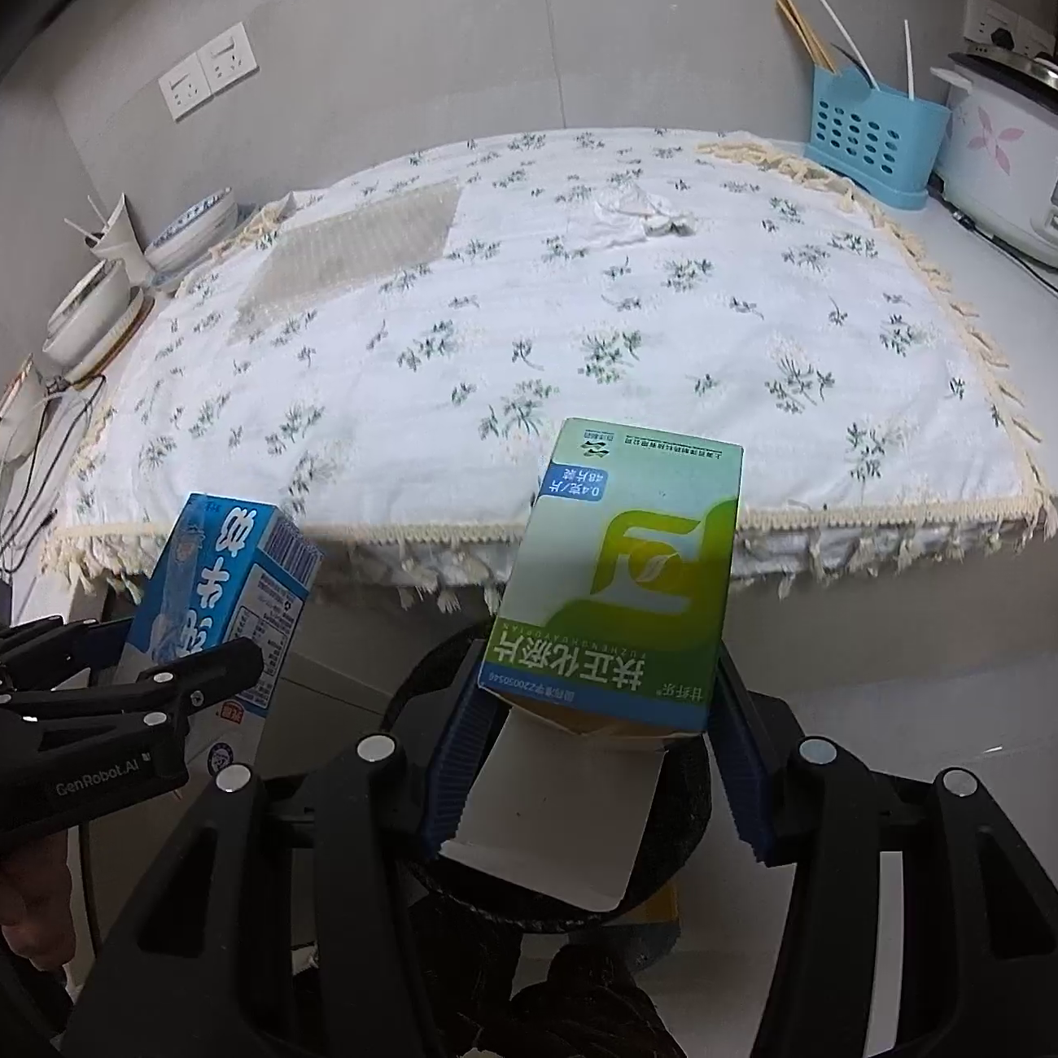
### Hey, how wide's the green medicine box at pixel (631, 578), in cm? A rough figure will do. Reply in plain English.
The real-world width of the green medicine box at pixel (631, 578) is close to 5 cm.

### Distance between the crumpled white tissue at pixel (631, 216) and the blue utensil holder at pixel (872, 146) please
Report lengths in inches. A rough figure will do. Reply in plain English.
The Euclidean distance from the crumpled white tissue at pixel (631, 216) to the blue utensil holder at pixel (872, 146) measures 12 in.

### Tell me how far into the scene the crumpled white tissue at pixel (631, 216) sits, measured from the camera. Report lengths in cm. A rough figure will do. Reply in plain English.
The depth of the crumpled white tissue at pixel (631, 216) is 34 cm.

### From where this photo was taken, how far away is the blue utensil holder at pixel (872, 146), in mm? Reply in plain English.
The depth of the blue utensil holder at pixel (872, 146) is 360 mm.

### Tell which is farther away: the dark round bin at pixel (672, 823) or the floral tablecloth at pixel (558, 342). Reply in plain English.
Of the dark round bin at pixel (672, 823) and the floral tablecloth at pixel (558, 342), the one farther from the camera is the dark round bin.

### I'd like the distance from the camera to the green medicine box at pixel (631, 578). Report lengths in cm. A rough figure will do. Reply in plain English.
In this image, the depth of the green medicine box at pixel (631, 578) is roughly 11 cm.

